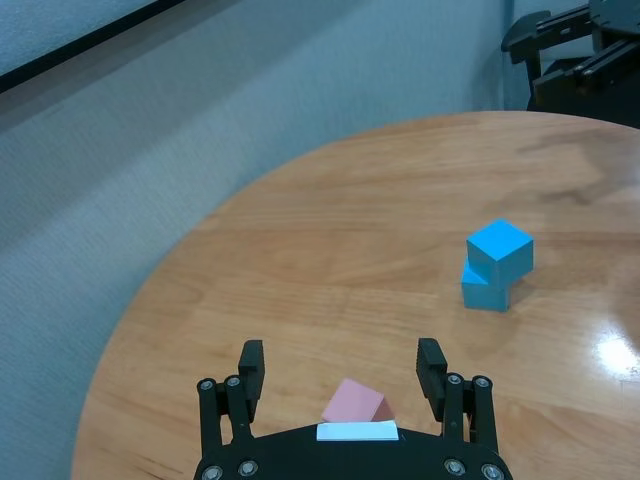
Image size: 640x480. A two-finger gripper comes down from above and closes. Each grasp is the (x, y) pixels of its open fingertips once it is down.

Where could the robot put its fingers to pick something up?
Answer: [[447, 274], [551, 267]]

